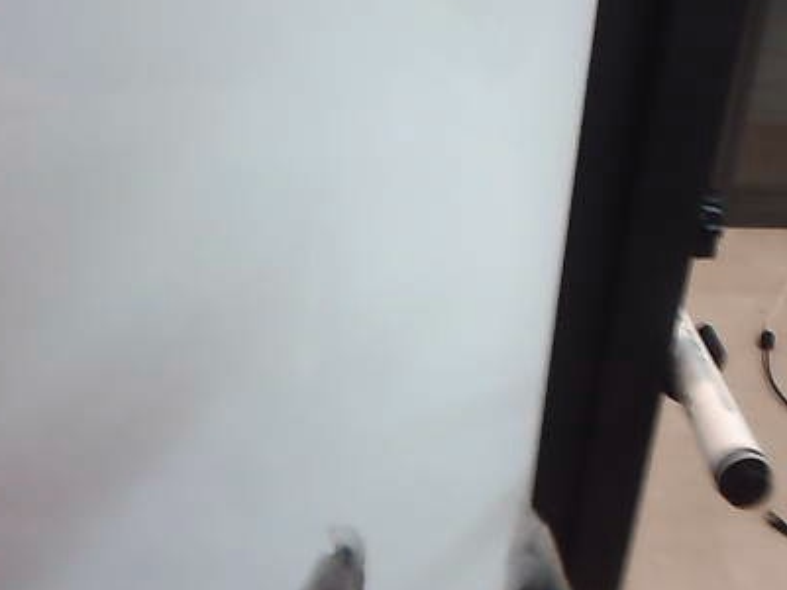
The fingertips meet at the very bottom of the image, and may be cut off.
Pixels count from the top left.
Q: how far is the pen seen at (719, 428) off the gripper centerline, left or right (inches)? Format: JSON Count left as positive.
A: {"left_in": -2.5}
Q: How far must the arm move sideways so the gripper is aligned with the whiteboard seen at (236, 142) (inches)? Format: JSON Count left as positive.
A: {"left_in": 2.8}
Q: The whiteboard seen at (236, 142) — how far ahead of the fingertips along the approach axis (inches)? Format: JSON
A: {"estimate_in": 6.1}
